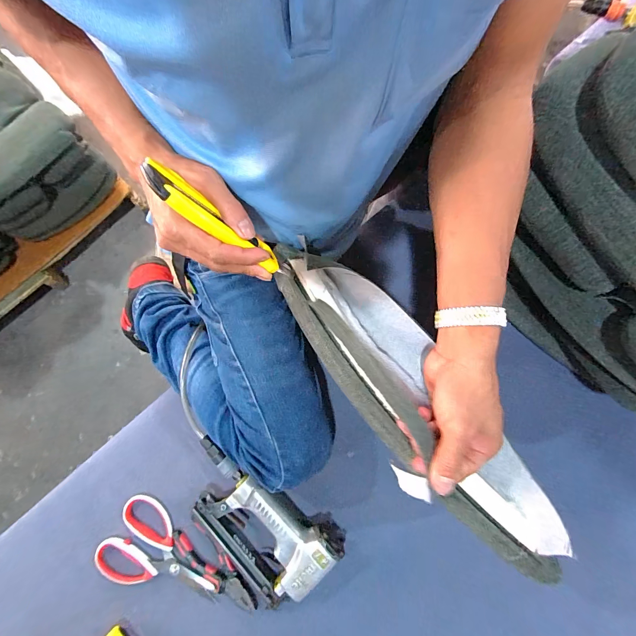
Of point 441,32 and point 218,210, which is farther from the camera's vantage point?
point 218,210

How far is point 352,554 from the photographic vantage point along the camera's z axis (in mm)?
462

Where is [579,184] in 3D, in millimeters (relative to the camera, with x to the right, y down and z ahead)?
(256, -130, 306)

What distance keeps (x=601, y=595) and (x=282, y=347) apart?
55.3 cm

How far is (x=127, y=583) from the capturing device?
0.45 meters

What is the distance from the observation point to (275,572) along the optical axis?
44.9cm

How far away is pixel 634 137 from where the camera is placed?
9.89 inches

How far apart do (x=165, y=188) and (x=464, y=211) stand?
0.25 metres

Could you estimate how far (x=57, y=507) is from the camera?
496 millimetres

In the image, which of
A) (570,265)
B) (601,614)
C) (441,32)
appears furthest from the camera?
(601,614)

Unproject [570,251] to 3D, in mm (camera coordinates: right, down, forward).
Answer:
(279, -74, 346)

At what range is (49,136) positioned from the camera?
105.5cm

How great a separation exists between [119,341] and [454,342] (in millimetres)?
1407

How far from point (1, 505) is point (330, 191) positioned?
5.767 feet

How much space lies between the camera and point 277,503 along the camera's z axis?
454mm

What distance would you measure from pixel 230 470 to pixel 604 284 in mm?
522

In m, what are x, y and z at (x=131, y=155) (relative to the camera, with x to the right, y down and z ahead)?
(-0.170, -0.147, 0.286)

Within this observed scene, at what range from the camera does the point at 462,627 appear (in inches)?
17.70

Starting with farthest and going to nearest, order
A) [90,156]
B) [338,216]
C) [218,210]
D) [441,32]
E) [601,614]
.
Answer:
[90,156]
[601,614]
[338,216]
[218,210]
[441,32]

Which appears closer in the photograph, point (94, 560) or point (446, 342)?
point (446, 342)

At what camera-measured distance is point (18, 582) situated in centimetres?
47.2

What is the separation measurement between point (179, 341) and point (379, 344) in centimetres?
32.6

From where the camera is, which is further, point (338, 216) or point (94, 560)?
point (94, 560)
